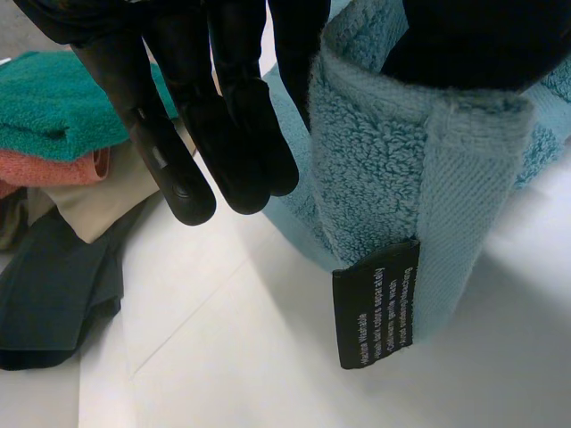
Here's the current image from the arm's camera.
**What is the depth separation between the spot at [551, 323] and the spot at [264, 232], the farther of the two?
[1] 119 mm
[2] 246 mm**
1

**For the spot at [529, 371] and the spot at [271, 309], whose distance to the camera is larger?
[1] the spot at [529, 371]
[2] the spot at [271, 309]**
2

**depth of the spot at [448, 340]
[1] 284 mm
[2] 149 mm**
2

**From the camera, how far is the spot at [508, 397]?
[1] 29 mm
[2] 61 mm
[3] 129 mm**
3

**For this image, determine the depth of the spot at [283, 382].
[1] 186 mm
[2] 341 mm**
1

